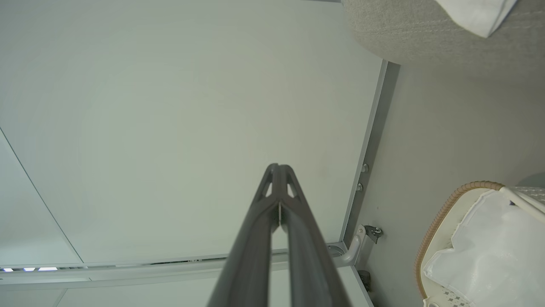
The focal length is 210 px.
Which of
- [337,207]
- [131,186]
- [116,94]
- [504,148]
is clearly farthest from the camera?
[337,207]

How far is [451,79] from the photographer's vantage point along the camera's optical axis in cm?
48.9

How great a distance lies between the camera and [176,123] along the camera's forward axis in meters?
0.645

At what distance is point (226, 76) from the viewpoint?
0.601 m

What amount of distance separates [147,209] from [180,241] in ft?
0.666

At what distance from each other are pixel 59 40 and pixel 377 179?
1075mm

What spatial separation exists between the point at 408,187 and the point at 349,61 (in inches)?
16.65

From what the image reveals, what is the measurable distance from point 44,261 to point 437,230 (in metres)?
1.396

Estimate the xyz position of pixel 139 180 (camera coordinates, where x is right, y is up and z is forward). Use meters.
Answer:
(-0.461, -0.097, 0.718)

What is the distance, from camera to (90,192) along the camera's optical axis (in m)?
0.719

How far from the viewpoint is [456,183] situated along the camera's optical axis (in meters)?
0.484

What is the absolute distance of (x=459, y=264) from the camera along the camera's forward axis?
0.387m

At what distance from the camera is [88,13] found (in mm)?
498

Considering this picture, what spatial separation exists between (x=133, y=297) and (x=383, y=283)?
0.951 metres

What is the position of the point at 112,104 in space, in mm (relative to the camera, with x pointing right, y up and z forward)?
(-465, 138, 597)

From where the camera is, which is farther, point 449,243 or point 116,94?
point 116,94

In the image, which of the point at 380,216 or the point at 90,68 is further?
the point at 380,216

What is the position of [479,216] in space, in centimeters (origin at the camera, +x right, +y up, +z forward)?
(35.6, -11.1, 34.5)

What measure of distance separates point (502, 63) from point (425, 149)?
49.5cm

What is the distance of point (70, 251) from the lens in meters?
0.819

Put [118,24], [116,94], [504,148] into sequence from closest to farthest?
[504,148] < [118,24] < [116,94]

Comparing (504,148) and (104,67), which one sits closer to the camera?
(504,148)

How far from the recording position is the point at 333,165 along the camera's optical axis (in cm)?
77.7
